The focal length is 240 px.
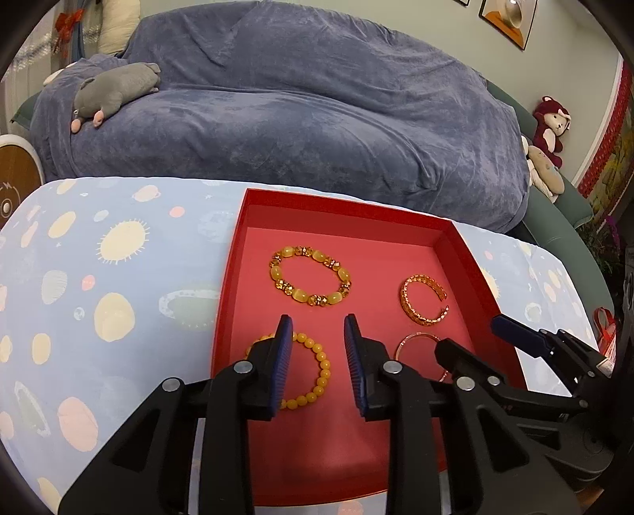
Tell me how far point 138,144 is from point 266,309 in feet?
2.373

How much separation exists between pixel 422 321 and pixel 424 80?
1226 mm

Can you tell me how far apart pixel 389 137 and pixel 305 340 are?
2.427ft

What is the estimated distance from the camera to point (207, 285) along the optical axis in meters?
0.196

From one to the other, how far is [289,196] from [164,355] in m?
0.177

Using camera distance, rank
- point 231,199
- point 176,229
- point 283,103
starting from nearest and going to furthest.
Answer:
1. point 176,229
2. point 231,199
3. point 283,103

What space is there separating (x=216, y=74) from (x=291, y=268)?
42.88 inches

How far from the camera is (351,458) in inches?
4.96

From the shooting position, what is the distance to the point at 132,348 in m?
0.140

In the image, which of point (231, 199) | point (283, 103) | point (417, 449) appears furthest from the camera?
point (283, 103)

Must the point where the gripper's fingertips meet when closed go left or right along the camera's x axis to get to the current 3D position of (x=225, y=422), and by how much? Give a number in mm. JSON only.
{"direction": "left", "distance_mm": 24}

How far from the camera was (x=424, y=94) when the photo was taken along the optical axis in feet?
2.908

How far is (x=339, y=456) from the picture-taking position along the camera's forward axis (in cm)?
12.6

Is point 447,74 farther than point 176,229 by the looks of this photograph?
Yes

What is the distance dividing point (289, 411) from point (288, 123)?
2.295ft

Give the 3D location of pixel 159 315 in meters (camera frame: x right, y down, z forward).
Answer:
(-0.130, 0.047, 0.165)

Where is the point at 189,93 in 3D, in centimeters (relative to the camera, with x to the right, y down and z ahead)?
(-51.5, -65.9, 71.4)

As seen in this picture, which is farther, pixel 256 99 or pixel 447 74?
pixel 447 74

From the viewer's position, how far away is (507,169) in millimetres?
846

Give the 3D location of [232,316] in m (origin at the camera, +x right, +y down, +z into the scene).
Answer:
(-0.066, 0.046, 0.179)

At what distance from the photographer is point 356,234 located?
0.885 ft

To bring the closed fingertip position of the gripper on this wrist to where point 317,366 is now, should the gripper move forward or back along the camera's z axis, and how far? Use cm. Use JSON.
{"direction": "forward", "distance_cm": 4.0}

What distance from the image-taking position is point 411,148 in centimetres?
72.2

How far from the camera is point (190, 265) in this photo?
8.05 inches

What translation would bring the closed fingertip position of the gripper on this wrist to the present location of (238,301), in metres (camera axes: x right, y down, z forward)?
(-0.065, 0.001, 0.062)

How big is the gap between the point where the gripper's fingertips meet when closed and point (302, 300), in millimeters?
74

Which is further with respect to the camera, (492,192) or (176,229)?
(492,192)
